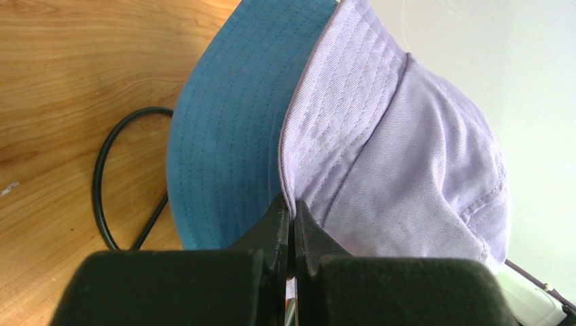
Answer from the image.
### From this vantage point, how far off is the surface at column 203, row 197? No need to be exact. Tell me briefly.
Around 139 millimeters.

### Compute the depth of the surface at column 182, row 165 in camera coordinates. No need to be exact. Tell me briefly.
I'd estimate 139 millimeters.

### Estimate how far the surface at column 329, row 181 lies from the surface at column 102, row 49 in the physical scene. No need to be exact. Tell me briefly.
About 187 millimeters.

